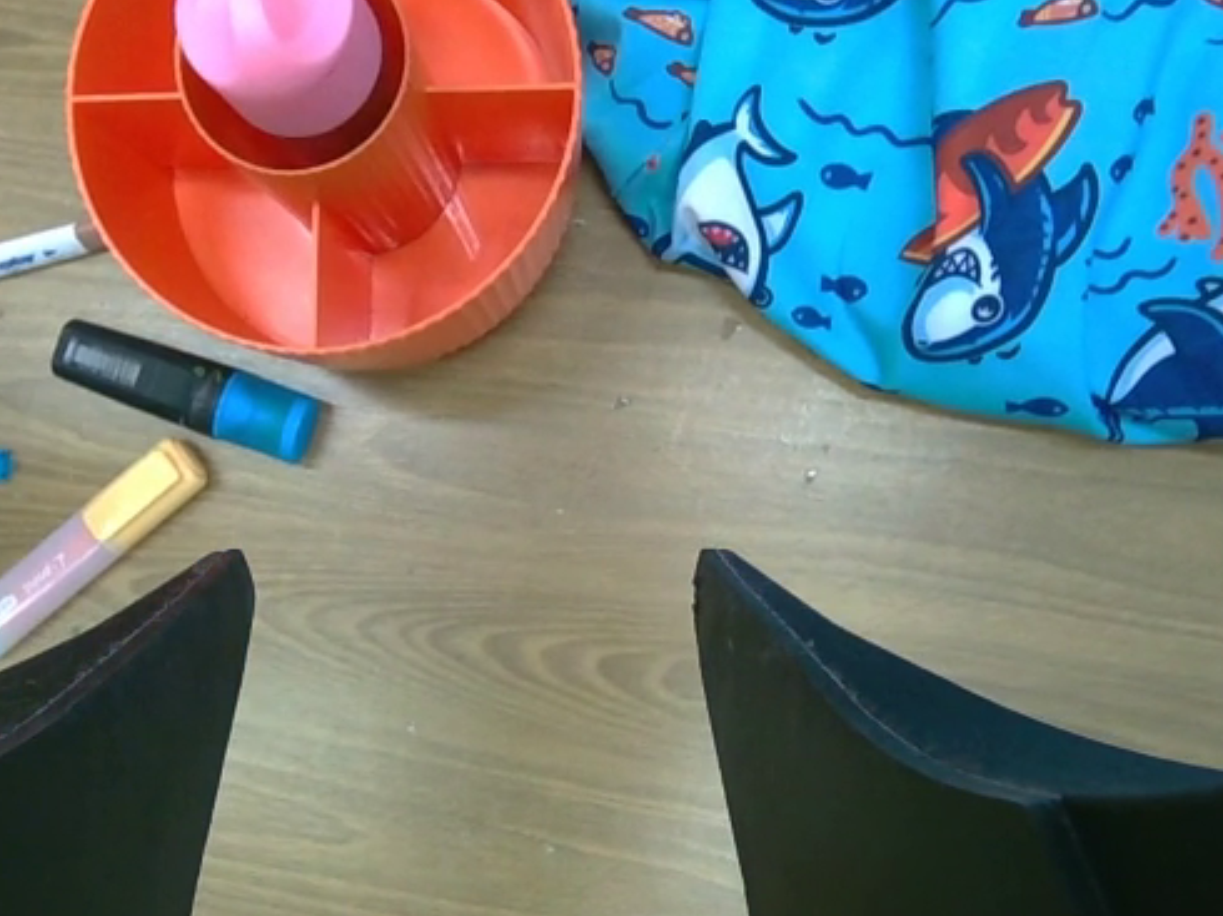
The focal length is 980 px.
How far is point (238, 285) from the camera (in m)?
0.34
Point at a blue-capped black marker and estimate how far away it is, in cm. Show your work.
Position in the image: (205, 395)
Edge pixels: (174, 421), (196, 357)
Size in pixels = sqrt((196 - 174)**2 + (421 - 357)**2) = 68 px
Real size ~ 2.5 cm
Depth = focal length * real size / size in pixels = 980 * 2.5 / 68 = 36.0 cm
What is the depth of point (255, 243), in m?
0.35
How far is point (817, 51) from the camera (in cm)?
31.8
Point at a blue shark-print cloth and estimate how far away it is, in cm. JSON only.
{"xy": [959, 96], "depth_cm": 29.1}
